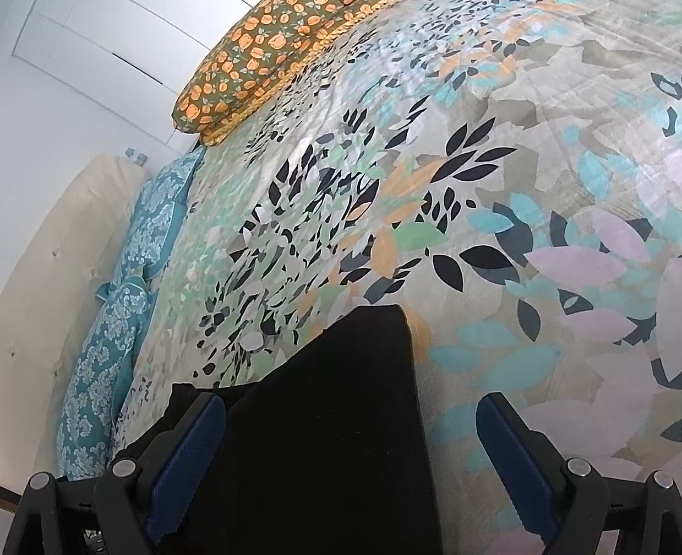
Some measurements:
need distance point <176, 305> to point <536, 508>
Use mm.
Looks like 735 millimeters.
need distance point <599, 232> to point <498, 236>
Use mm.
Looks like 67 millimeters.
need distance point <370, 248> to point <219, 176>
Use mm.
Looks like 822 millimeters.
